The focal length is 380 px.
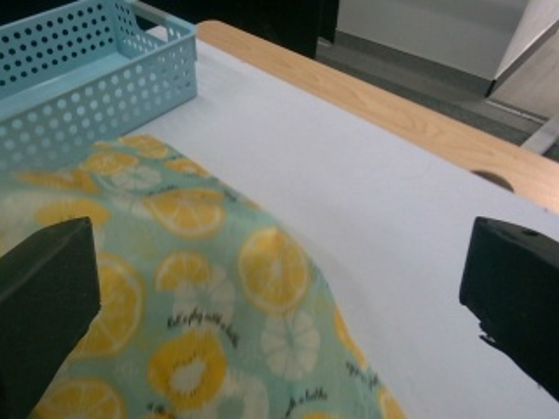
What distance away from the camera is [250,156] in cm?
39.3

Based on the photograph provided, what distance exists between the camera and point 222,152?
0.40 meters

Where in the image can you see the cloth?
[179,262]

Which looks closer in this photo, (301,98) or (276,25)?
(301,98)

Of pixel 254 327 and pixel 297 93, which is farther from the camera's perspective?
pixel 297 93

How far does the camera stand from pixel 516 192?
395 mm

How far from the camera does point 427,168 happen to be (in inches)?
15.08

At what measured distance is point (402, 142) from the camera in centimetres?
40.9

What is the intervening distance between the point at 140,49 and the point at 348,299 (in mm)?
446

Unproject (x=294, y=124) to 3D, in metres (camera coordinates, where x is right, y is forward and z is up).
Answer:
(0.016, 0.426, 0.094)

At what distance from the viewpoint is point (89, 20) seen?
508 mm

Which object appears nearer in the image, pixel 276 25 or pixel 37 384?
pixel 37 384

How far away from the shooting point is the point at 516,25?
4.625ft

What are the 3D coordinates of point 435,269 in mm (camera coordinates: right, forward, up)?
(122, 310, -47)

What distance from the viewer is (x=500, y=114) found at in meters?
1.52

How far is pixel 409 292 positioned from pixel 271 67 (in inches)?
15.64

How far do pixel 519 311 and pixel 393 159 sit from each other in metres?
0.32

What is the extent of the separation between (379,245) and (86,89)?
31.1 cm
